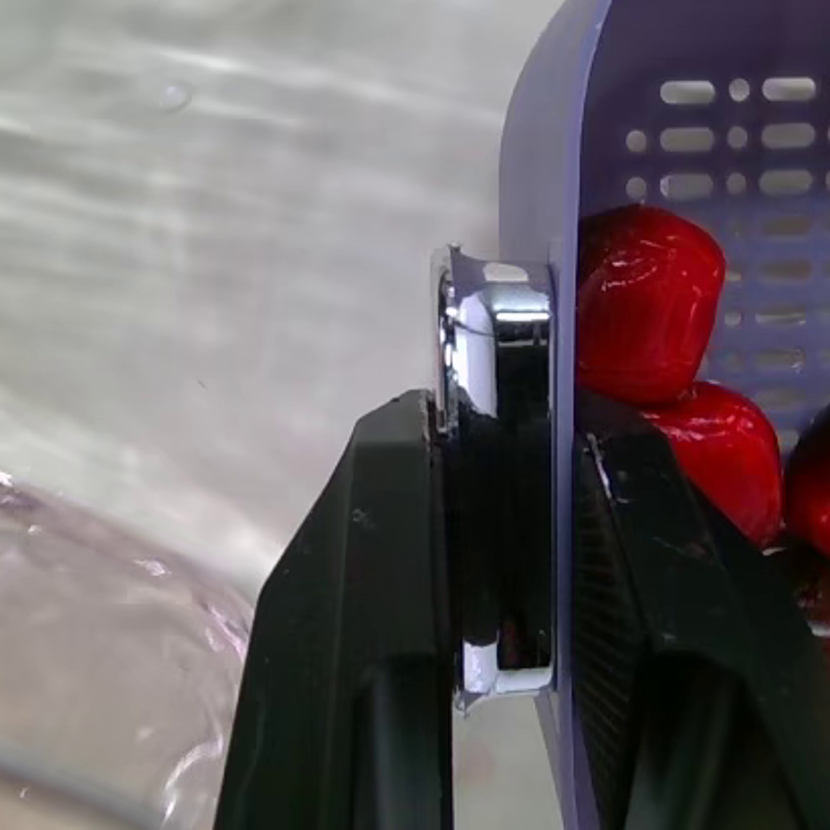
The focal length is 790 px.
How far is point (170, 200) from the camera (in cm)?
13.8
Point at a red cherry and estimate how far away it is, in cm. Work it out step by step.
Location: (649, 283)
Opposite edges: (645, 403), (653, 209)
Size in the image = sqrt((653 - 645)^2 + (403 - 209)^2) = 194 px
True size ≈ 2.9 cm
Depth = focal length * true size / size in the image = 790 * 2.9 / 194 = 11.8 cm
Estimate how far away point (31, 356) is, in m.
0.141
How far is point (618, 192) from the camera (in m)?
0.128
